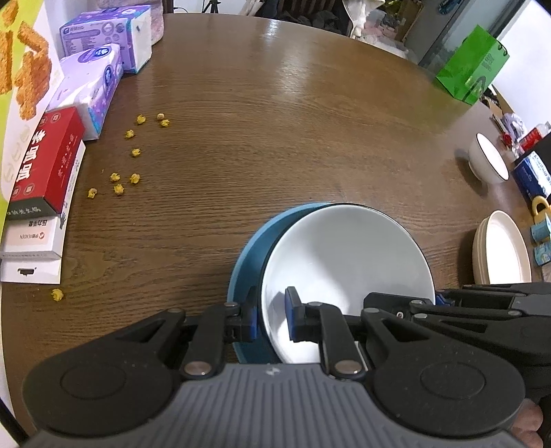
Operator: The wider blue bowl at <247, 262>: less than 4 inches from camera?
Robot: No.
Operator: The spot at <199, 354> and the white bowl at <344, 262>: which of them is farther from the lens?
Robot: The white bowl at <344, 262> is deeper.
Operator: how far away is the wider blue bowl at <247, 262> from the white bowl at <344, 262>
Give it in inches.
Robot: Around 2.8 inches.
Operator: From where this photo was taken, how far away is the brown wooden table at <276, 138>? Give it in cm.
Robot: Its depth is about 30.3 centimetres.
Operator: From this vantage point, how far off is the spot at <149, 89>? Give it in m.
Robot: 0.292 metres from the camera.
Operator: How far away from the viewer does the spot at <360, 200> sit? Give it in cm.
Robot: It's about 29.9 centimetres away.
